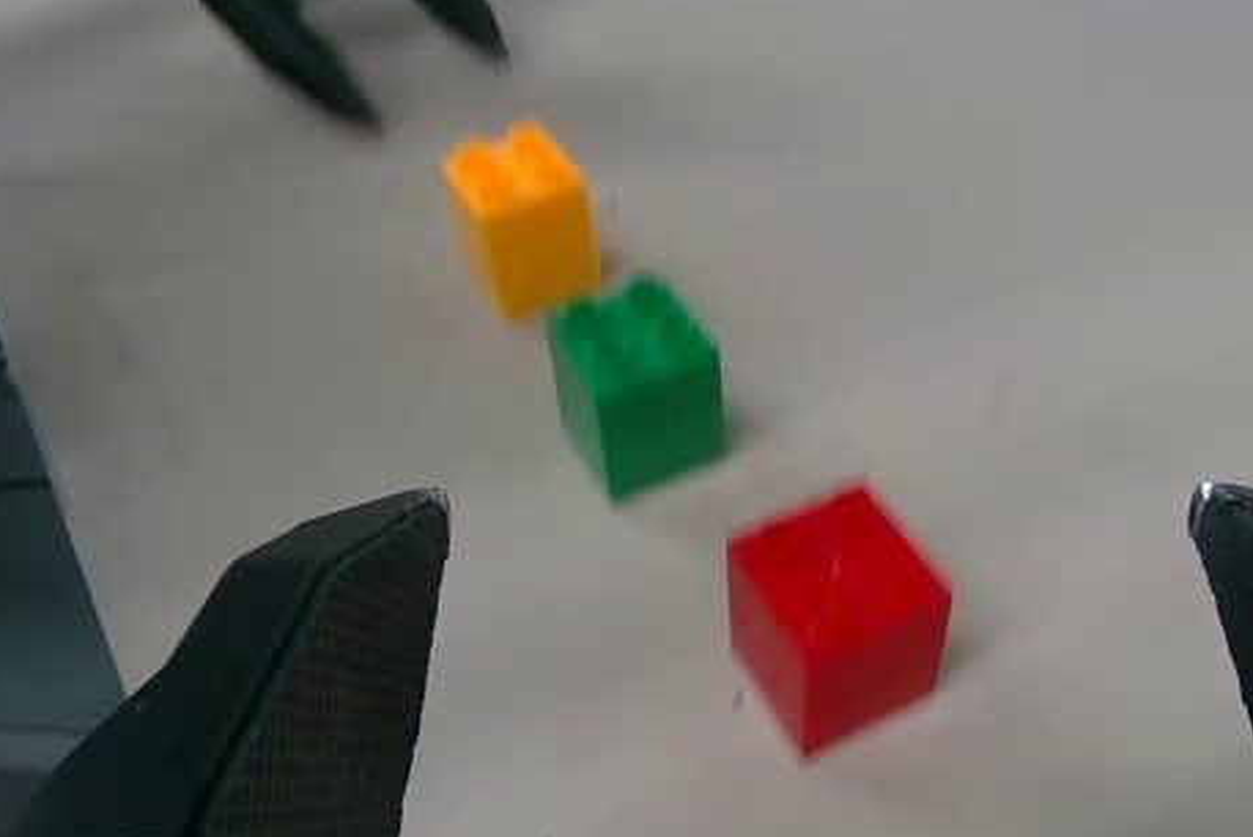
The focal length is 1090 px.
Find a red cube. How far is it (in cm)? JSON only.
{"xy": [840, 610], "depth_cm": 18.7}
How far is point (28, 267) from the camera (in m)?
0.33
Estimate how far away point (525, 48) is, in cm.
41.1
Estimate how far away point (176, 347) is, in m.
0.30
